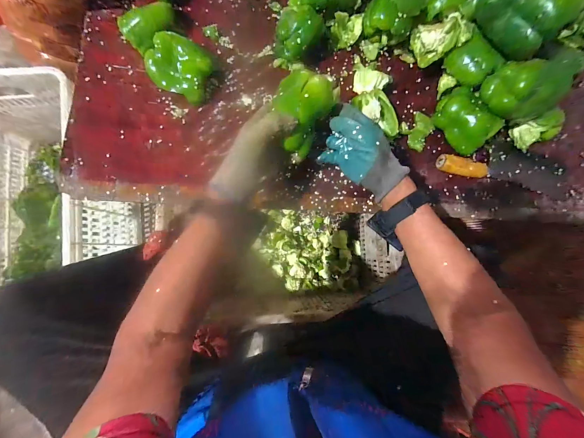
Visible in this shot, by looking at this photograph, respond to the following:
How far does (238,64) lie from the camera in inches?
18.80

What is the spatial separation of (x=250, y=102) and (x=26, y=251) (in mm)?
753

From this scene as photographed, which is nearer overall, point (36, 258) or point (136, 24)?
point (136, 24)

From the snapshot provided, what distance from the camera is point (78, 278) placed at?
0.480 m

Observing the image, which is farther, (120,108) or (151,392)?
(120,108)

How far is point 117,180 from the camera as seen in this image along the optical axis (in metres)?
0.439

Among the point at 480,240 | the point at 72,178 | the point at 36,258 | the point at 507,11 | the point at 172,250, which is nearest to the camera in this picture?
the point at 172,250

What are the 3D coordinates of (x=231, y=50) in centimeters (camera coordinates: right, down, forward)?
(-11.6, -32.1, 48.1)

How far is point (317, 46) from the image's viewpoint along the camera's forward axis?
1.576 ft

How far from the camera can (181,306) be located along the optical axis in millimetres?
293

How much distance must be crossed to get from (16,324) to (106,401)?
0.313m

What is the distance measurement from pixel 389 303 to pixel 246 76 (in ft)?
1.558

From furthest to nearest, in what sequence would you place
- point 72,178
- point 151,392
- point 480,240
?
point 480,240, point 72,178, point 151,392

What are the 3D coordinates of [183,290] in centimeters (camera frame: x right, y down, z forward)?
(-13.0, 8.5, 30.0)

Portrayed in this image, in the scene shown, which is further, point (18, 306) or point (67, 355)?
point (67, 355)

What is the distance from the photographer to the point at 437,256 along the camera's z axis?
311mm

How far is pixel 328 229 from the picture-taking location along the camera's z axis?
2.575 ft

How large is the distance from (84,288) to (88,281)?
0.045 feet

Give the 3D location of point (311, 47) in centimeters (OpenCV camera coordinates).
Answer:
(3.6, -31.8, 46.7)

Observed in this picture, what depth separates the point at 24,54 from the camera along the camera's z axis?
0.813 meters

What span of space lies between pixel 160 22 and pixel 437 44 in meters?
0.488

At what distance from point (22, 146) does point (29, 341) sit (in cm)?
66.8

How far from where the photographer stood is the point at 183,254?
314 mm
